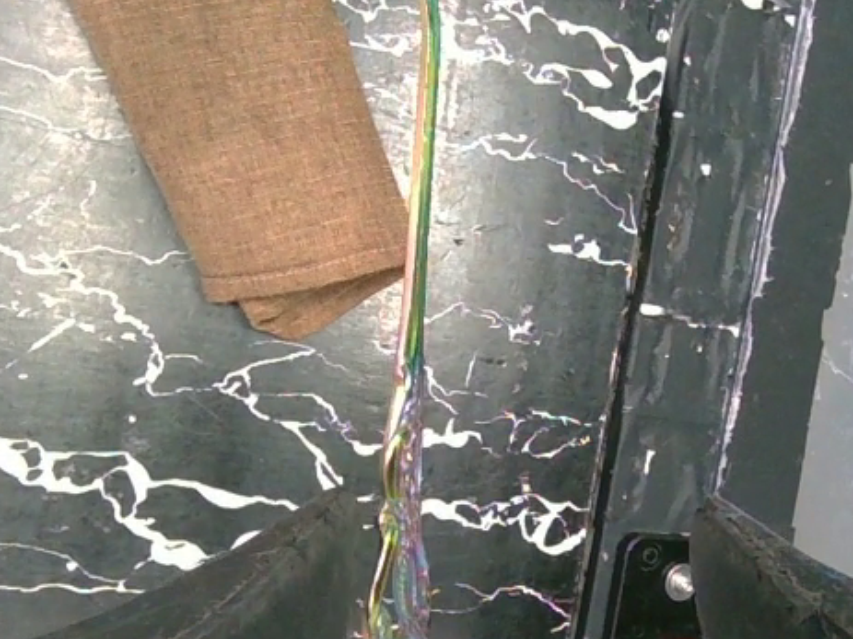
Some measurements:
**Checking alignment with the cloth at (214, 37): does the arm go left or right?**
left

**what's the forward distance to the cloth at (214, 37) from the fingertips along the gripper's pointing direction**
19.4 centimeters

